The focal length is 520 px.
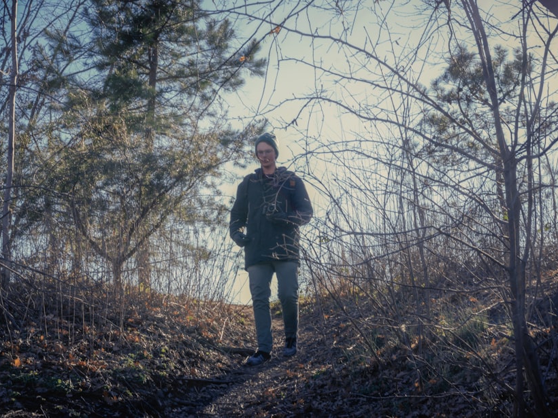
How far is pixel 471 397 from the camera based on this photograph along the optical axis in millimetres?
2778

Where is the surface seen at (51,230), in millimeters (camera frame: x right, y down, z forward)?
(-2193, 203, 5062)

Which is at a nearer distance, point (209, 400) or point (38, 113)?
point (209, 400)

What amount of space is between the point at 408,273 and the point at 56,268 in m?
3.31

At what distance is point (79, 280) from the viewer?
199 inches

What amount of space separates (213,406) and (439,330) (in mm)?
1828

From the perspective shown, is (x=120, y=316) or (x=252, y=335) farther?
(x=252, y=335)

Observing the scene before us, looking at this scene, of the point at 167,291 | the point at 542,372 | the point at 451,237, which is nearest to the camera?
the point at 451,237

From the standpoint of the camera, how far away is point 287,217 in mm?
4929

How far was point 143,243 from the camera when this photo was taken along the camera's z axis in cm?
651

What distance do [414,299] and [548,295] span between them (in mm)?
1320

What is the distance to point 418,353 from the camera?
3802 millimetres

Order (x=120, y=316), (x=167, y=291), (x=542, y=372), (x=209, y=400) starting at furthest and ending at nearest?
(x=167, y=291)
(x=120, y=316)
(x=209, y=400)
(x=542, y=372)

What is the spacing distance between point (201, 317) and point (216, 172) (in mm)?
2495

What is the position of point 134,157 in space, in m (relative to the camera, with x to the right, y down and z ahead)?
(-1.95, -0.70, 7.07)

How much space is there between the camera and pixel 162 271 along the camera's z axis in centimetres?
643

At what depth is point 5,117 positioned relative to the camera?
21.0 feet

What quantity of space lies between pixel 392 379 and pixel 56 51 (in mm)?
7052

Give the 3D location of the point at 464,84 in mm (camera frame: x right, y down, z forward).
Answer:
(908, -610, 2551)

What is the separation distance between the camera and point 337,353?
5.20m

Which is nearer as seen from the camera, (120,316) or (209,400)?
(209,400)

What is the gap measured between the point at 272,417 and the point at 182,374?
4.44 ft

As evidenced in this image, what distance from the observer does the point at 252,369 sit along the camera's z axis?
5343 mm
